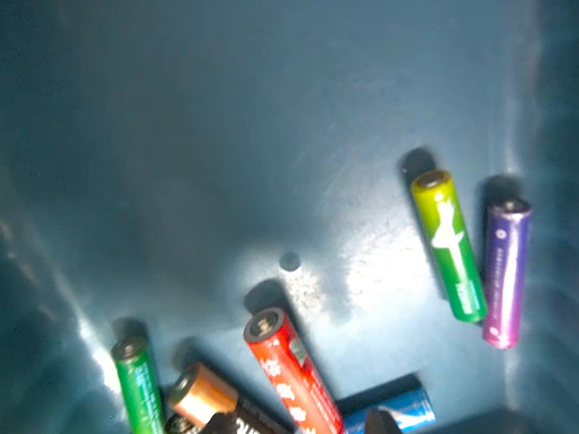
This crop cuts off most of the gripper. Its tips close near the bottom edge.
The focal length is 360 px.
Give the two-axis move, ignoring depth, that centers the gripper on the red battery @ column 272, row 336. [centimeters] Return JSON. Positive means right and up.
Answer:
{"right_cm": -0.9, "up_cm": 1.5}
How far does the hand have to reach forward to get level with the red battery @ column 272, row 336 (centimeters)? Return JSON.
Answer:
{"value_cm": 1.5}
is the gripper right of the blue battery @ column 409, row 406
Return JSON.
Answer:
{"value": false}
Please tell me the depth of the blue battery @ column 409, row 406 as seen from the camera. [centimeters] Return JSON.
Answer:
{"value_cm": 12.3}
